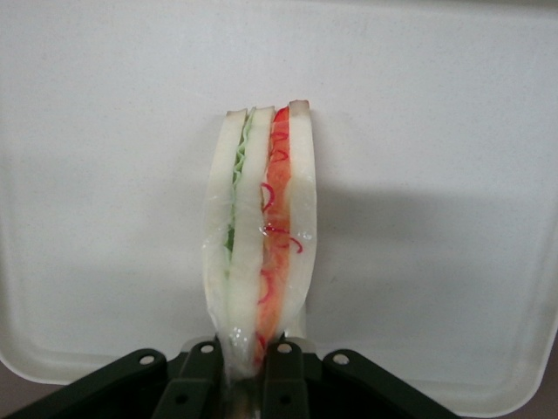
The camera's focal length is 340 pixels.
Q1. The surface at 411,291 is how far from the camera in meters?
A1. 0.227

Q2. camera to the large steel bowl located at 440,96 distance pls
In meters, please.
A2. Large steel bowl not visible

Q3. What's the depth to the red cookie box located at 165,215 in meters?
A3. No red cookie box visible

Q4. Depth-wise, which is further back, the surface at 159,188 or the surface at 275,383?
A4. surface at 159,188

